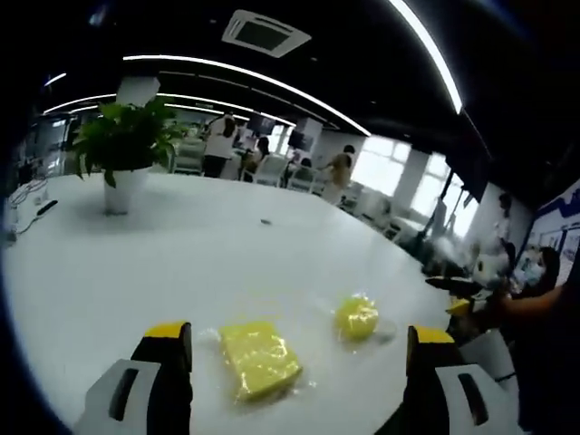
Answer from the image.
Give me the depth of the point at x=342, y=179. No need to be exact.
339 cm
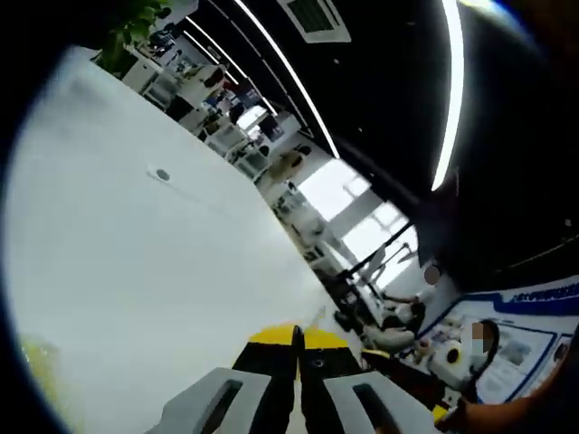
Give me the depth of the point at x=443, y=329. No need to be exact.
230 cm
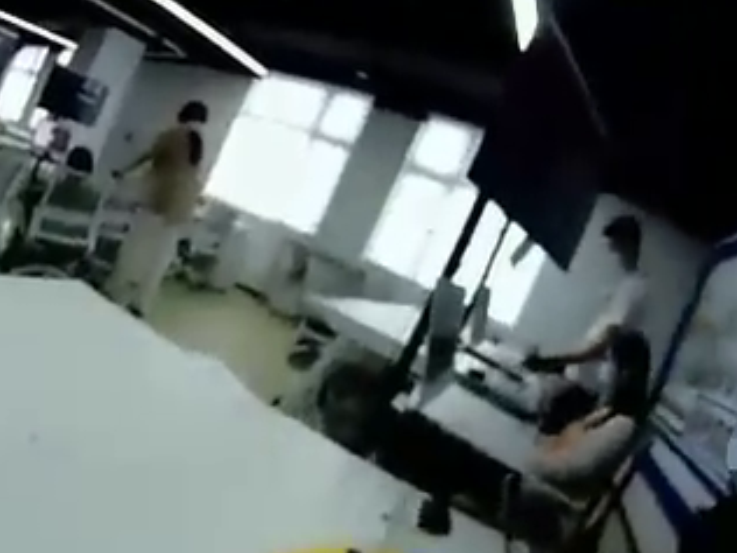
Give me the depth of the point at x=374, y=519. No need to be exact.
65 cm
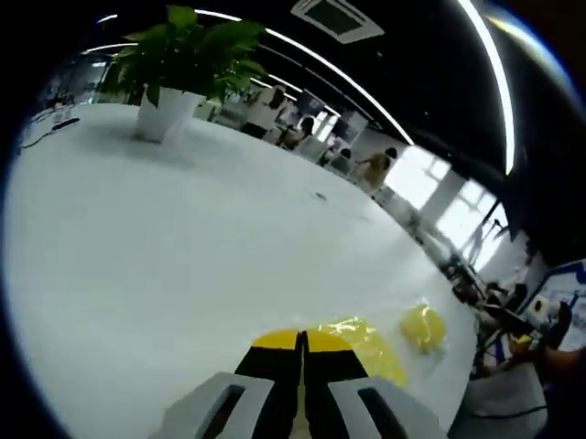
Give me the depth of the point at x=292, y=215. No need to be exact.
35 cm
